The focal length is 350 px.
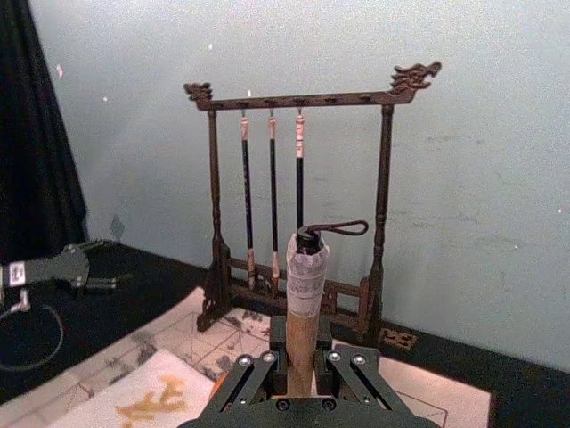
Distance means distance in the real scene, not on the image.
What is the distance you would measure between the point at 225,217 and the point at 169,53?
13.28 inches

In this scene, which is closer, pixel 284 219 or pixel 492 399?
pixel 492 399

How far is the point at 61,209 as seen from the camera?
965 mm

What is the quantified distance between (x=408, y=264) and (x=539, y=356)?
199 mm

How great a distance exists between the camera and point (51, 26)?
86.6 cm

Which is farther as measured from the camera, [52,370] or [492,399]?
[52,370]

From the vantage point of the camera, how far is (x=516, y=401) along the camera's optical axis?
39.8 cm

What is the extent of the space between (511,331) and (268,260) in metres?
0.400

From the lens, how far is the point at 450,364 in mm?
460

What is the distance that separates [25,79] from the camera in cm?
87.9

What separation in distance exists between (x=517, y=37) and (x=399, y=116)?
14.9 cm

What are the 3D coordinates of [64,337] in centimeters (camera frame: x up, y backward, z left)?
(-19.5, -55.1, 34.6)

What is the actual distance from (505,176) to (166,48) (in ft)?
2.053

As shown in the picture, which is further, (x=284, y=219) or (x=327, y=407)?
(x=284, y=219)

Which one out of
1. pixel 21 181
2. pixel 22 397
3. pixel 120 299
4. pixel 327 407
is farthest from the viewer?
pixel 21 181

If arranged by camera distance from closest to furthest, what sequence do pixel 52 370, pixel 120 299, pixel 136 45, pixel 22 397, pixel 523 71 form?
pixel 523 71 → pixel 22 397 → pixel 52 370 → pixel 120 299 → pixel 136 45

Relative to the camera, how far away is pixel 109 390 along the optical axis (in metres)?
0.431

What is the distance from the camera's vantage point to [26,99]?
2.895 feet

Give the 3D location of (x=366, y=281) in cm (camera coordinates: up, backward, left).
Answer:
(-8.3, -43.5, -10.4)

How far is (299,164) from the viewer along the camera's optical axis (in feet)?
1.426

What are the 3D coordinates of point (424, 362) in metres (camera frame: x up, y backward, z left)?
(-0.197, -0.464, -0.188)

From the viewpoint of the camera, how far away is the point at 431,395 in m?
0.408

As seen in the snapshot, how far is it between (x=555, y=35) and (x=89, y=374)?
68.6 centimetres
